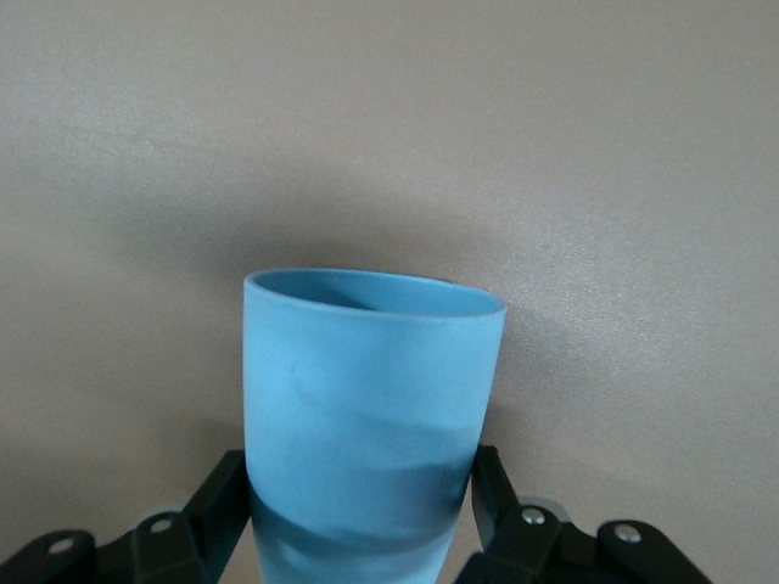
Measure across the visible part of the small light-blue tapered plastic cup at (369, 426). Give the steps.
Actual span ≈ 6.9 cm
Endpoints: (245, 426), (481, 426)
Span in pixels = 481 - 245 = 236 px
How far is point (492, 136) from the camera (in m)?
0.175
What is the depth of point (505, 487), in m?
0.128
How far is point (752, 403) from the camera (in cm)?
17.2
